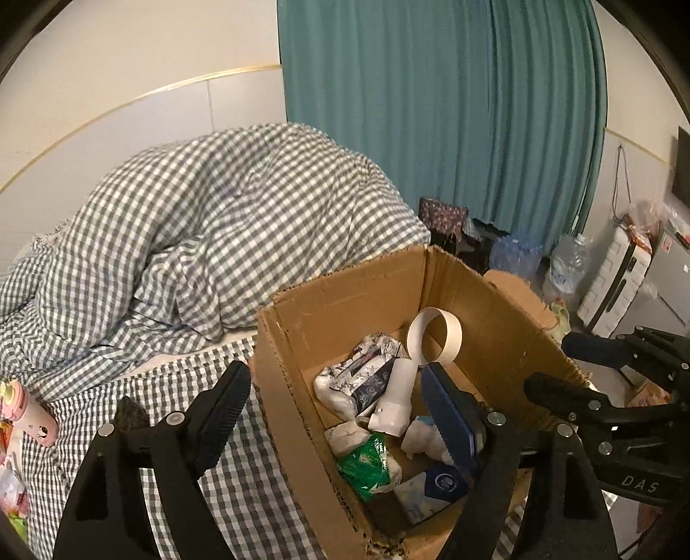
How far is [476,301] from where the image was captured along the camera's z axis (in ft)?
0.961

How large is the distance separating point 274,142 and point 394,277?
13.36 inches

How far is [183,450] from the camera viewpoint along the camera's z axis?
0.213ft

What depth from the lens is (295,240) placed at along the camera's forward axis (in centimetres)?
39.8

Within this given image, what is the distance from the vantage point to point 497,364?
0.916 ft

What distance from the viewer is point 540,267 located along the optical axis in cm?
151.0

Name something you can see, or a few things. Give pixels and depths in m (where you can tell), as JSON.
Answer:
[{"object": "bunched checked duvet", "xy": [224, 216], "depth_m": 0.380}, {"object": "green packet", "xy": [367, 465], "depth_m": 0.225}, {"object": "white tape roll", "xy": [455, 340], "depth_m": 0.313}, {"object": "white bottle", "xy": [397, 401], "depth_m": 0.289}, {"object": "open cardboard box", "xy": [345, 302], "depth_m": 0.339}, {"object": "white suitcase", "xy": [617, 280]}]

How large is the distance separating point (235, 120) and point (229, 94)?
5.10 inches

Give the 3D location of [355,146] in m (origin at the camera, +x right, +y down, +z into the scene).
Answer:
(0.112, -0.819, 1.301)

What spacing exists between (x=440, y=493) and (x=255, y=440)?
0.237 m

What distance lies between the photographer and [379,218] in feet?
1.504

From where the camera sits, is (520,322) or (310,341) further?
(310,341)

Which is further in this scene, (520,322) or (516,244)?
(516,244)

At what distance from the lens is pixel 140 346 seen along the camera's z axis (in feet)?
1.305

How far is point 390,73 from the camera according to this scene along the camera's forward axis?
108.2cm

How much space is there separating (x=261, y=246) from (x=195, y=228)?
0.379 ft

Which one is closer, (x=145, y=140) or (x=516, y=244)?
(x=145, y=140)

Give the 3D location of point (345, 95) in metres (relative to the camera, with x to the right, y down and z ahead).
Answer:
(0.054, -1.027, 1.087)
